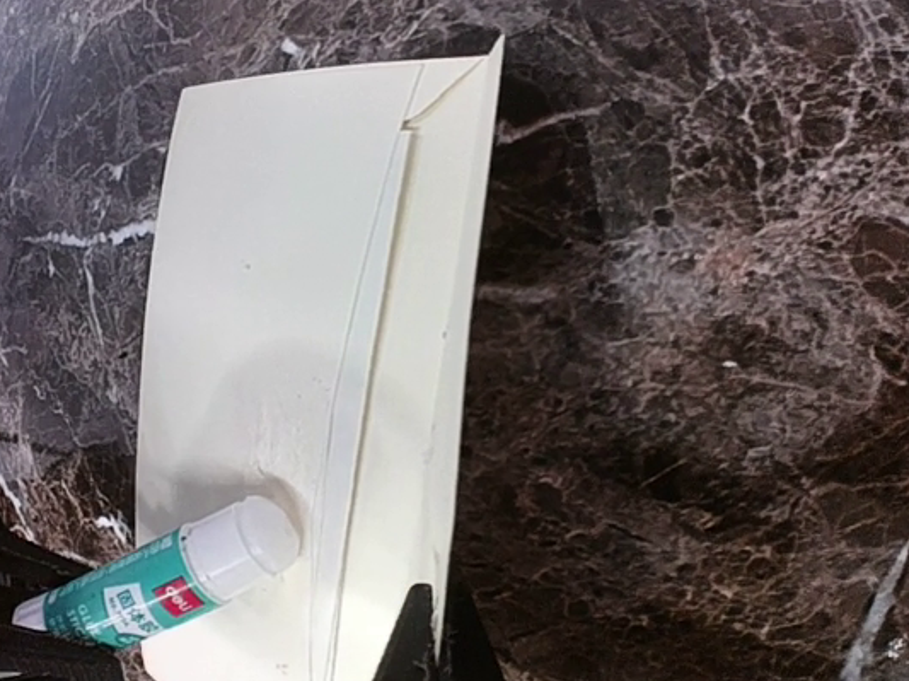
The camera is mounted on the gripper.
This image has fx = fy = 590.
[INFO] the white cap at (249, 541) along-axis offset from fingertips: 2.8 cm
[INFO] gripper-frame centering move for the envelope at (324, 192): left: 2.7 cm, then up: 5.4 cm
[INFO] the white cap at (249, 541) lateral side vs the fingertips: left
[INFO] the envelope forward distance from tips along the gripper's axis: 7.1 cm
